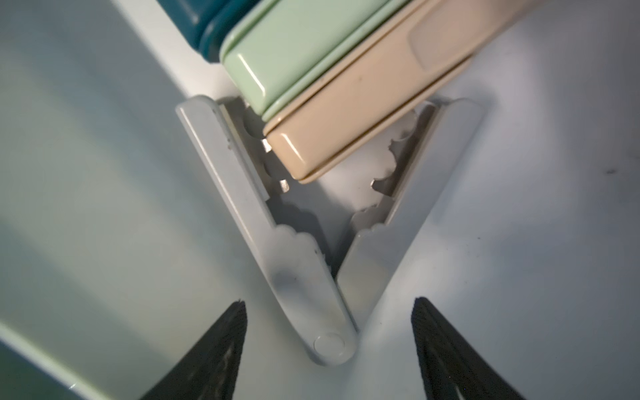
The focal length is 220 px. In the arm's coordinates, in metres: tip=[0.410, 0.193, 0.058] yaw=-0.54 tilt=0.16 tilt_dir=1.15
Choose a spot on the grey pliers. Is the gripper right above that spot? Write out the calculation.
Grey pliers: pixel (305, 276)
Where the gripper would land: (329, 294)
Offset right in the image ~ -0.011 m
Offset up in the image ~ 0.009 m
Image right, in the arm's axes = (cos(yaw), sin(yaw)) = (cos(-0.54), sin(-0.54)) = (0.858, -0.514)
Image up, in the arm's axes = (-sin(yaw), cos(yaw)) = (0.514, 0.858)
Move = offset right * image right + offset up * image up = -0.011 * (0.858, -0.514) + 0.009 * (0.514, 0.858) = (-0.005, 0.013) m
Target = tip + move = (0.410, 0.193) + (-0.005, 0.013) = (0.405, 0.206) m
Length of the move = sqrt((-0.005)**2 + 0.013**2) = 0.014 m
Lined up (within 0.02 m)? 0.014 < 0.02, so yes
